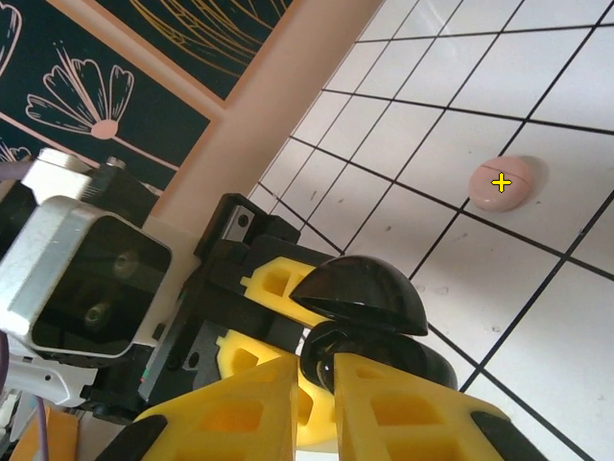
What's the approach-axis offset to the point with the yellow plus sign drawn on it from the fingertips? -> 227 mm
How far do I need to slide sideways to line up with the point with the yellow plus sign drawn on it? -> Right: 156 mm
